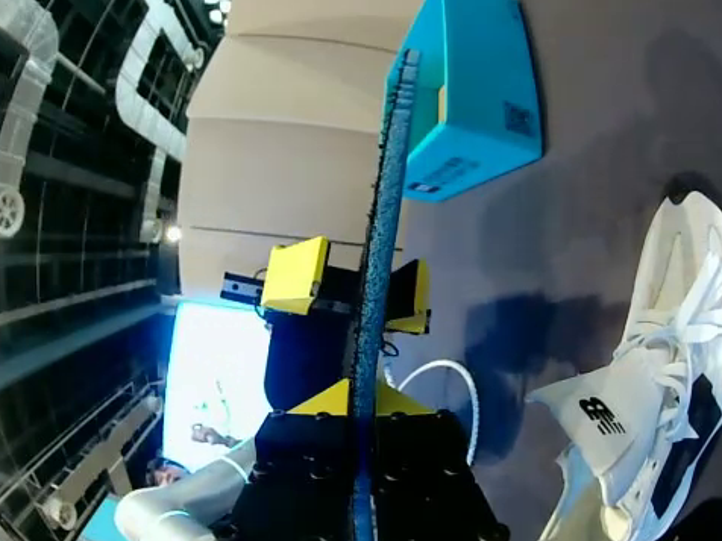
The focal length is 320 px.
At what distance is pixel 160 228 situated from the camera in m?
6.032

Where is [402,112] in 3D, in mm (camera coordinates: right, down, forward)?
(13, -50, 92)

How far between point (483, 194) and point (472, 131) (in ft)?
0.623

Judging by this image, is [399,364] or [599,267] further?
[399,364]

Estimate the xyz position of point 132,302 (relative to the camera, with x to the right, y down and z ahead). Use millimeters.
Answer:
(-4871, 705, 5540)

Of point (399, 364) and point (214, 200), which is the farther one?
point (214, 200)

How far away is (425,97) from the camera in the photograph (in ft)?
2.232

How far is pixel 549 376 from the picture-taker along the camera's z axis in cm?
29.8

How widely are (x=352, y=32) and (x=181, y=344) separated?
91.04 inches

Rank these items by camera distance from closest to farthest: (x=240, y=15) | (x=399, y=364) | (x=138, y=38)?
(x=399, y=364)
(x=240, y=15)
(x=138, y=38)

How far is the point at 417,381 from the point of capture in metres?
0.687

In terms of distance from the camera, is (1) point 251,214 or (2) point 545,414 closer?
(2) point 545,414

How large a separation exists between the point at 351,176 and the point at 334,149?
0.616ft

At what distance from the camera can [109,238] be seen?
4710 millimetres

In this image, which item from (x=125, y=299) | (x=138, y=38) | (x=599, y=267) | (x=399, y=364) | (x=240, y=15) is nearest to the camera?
(x=599, y=267)

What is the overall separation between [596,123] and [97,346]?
6887 mm

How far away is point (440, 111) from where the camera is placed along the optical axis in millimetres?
678

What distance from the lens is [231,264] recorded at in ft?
6.066

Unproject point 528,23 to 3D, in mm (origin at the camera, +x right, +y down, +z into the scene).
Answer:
(252, -370, 322)

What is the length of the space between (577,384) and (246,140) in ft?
6.194

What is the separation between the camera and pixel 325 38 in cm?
178.0

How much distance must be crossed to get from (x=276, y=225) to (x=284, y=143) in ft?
1.582

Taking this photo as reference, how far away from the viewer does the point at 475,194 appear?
51.3 cm
